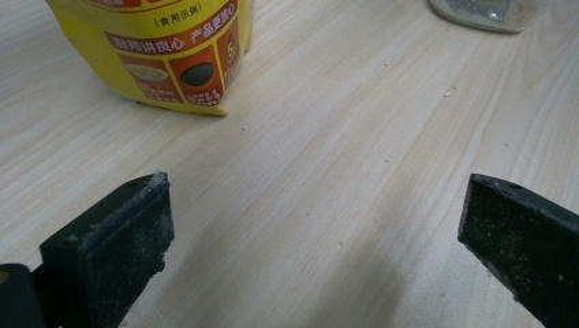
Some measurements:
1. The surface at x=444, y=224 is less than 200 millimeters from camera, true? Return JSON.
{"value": true}
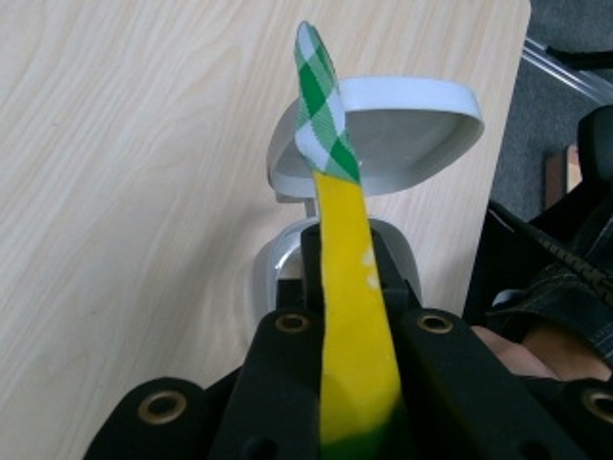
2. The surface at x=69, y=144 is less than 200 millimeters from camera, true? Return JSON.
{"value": false}
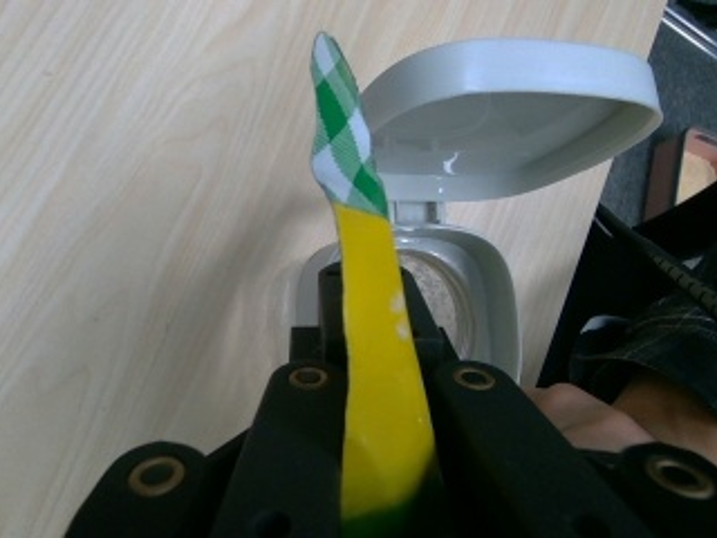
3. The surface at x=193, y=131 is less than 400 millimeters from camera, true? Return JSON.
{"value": true}
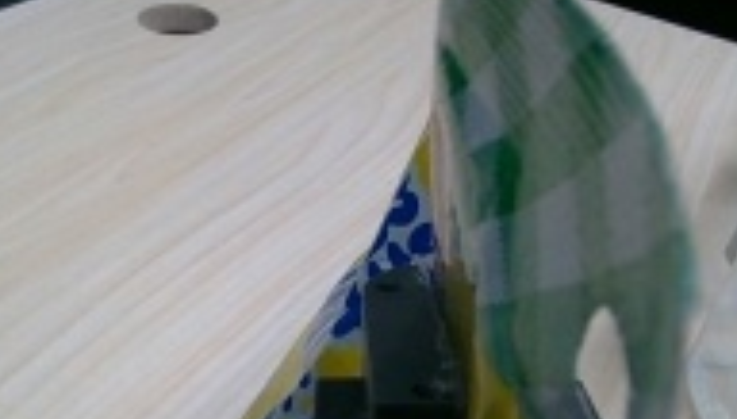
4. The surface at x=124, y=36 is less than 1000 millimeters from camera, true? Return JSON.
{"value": true}
